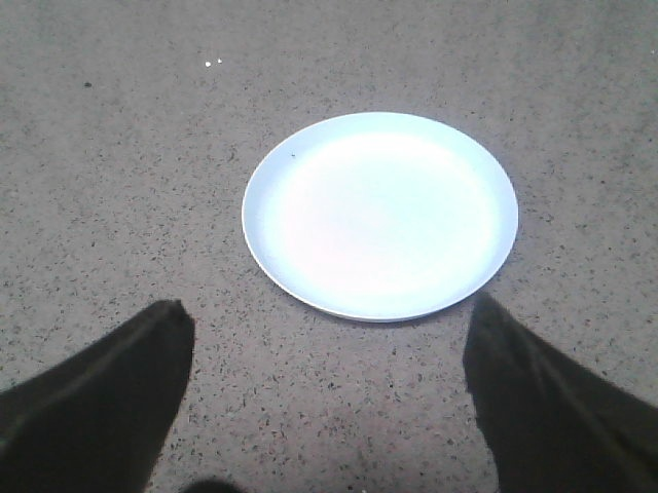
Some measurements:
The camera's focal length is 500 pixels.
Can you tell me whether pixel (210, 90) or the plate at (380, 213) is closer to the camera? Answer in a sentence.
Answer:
Between pixel (210, 90) and the plate at (380, 213), the lens is nearest to the plate at (380, 213).
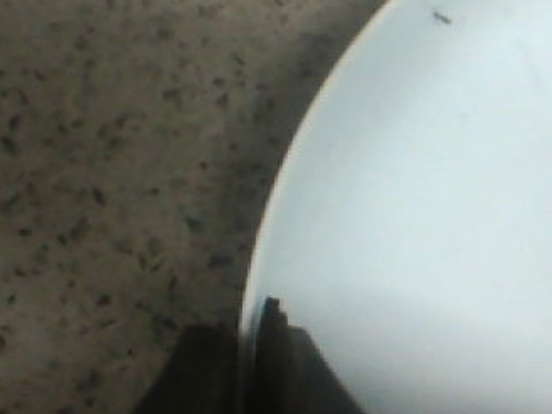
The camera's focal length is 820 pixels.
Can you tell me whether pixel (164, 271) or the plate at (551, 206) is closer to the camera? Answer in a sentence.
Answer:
Between pixel (164, 271) and the plate at (551, 206), the lens is nearest to pixel (164, 271).
